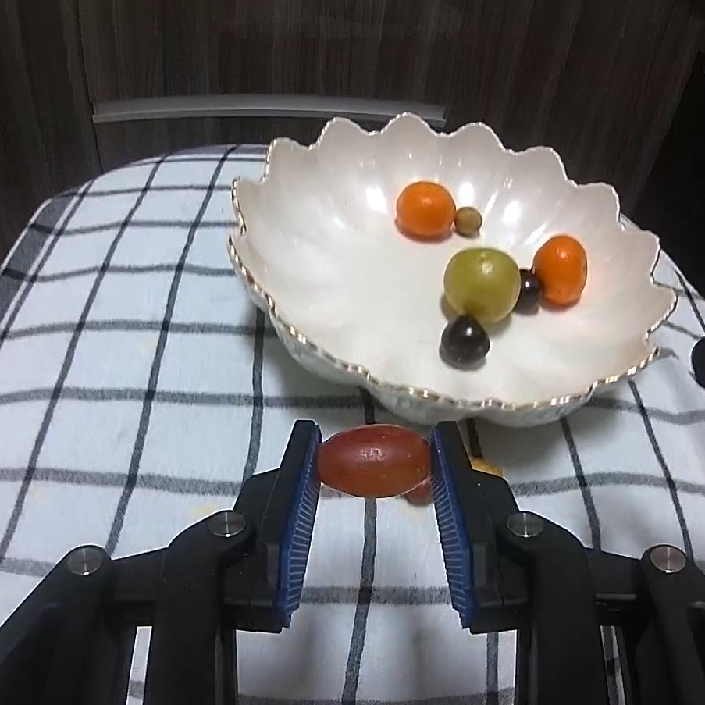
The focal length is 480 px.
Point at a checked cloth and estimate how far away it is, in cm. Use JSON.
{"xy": [113, 397], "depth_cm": 24.1}
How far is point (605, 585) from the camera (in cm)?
6.1
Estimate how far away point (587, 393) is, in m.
0.200
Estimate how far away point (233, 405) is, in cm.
25.2
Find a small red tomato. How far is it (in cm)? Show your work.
Location: (378, 460)
Edge pixels: (371, 424), (377, 497)
Size in pixels = sqrt((377 - 371)**2 + (497 - 424)**2) = 73 px
Physical size ~ 1.9 cm
Depth = focal length * physical size / size in pixels = 480 * 1.9 / 73 = 12.5 cm
